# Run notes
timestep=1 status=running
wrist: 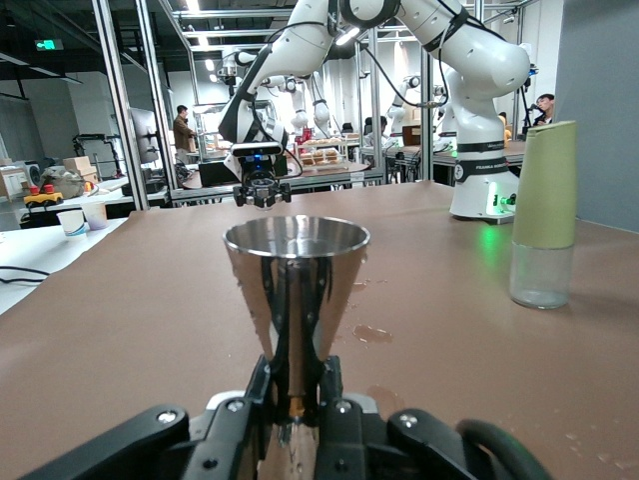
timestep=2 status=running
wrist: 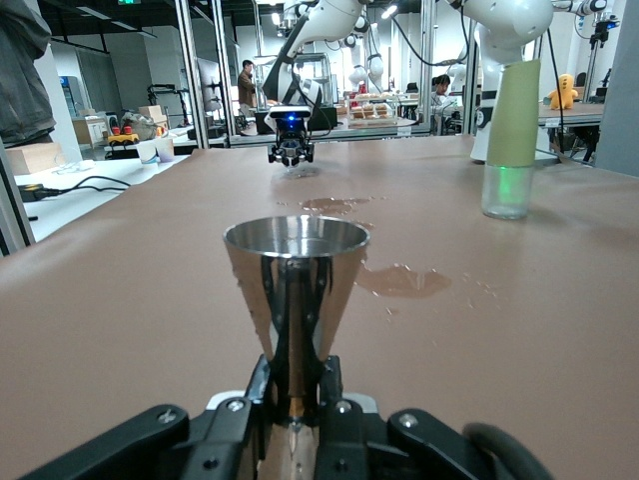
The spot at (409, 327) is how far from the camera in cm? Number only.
36
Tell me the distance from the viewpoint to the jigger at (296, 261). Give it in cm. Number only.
10
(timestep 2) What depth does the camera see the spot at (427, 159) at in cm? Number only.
119
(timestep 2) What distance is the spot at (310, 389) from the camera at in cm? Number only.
12
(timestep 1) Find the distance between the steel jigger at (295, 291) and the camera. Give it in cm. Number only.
10
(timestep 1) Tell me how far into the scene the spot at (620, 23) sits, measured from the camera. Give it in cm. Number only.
138
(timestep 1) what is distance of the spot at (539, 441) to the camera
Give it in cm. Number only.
31
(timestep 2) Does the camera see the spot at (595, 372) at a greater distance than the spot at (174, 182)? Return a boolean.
False
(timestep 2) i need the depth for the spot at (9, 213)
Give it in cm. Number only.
54
